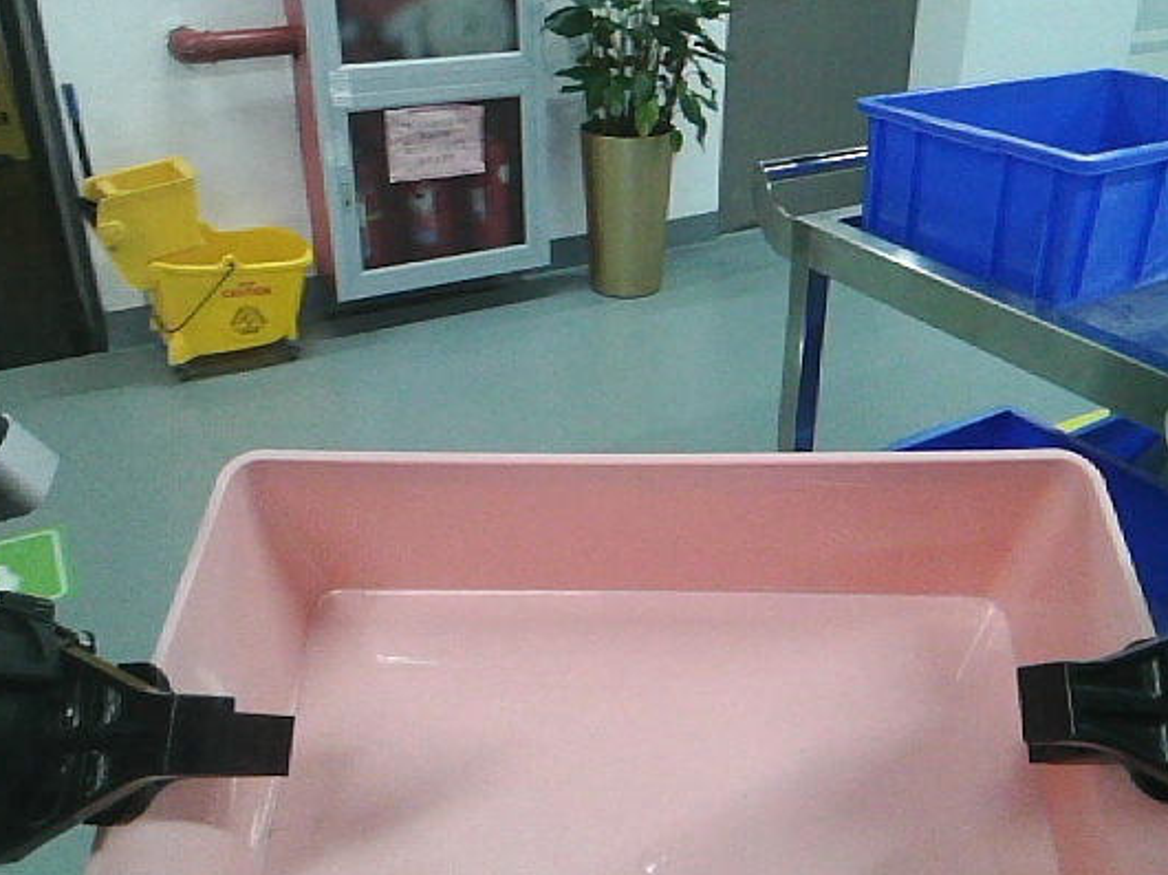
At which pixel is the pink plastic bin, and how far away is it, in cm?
(532, 699), 44.8 cm
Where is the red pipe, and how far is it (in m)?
(190, 45), 3.018 m
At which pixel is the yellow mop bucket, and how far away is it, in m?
(221, 298), 3.054 m
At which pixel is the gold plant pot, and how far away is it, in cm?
(626, 177), 331.9 cm
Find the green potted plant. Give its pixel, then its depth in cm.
(642, 76), 328.3 cm
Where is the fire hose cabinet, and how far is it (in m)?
(433, 58), 3.117 m
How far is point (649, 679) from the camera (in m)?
0.451
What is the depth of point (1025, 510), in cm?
42.2
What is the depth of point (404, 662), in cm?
45.8
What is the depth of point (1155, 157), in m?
1.174
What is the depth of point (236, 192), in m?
3.247
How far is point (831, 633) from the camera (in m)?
0.462
